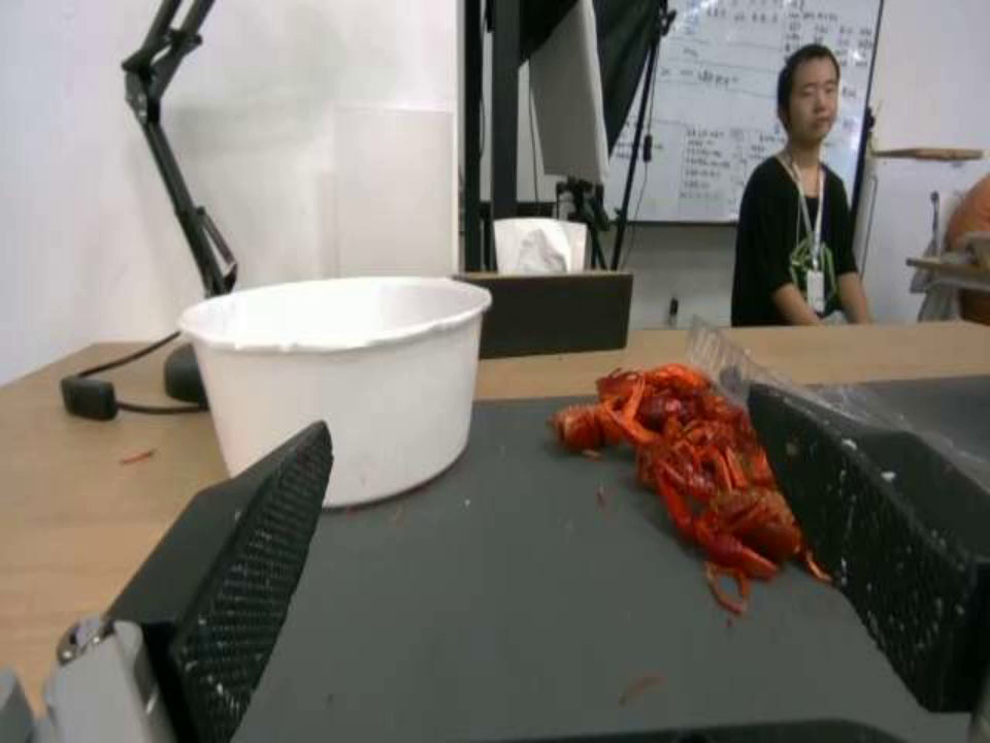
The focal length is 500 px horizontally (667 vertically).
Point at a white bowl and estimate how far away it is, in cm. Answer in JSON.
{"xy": [372, 357], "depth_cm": 30.3}
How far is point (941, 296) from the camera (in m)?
1.549
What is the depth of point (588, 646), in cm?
24.1
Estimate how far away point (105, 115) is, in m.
0.618
